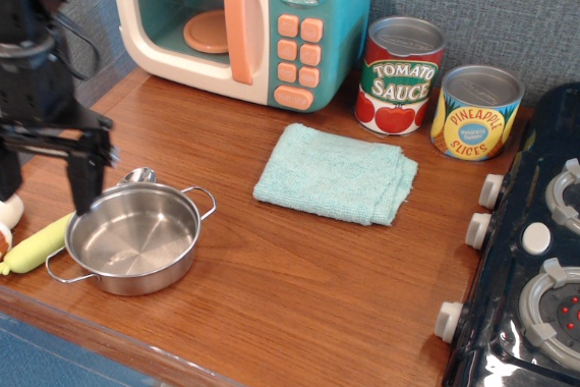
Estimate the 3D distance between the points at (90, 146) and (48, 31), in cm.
6.8
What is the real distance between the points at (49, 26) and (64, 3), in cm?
1.6
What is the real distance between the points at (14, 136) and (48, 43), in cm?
7.1
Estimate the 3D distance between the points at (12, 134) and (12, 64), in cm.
5.6
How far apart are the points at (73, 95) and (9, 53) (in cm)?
6.3
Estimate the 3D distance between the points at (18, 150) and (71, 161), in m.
0.041
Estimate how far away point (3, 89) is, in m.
0.354
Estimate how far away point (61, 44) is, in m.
0.369
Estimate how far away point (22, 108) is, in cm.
36.0
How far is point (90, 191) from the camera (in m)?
0.390
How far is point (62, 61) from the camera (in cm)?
37.4
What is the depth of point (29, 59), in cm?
33.5
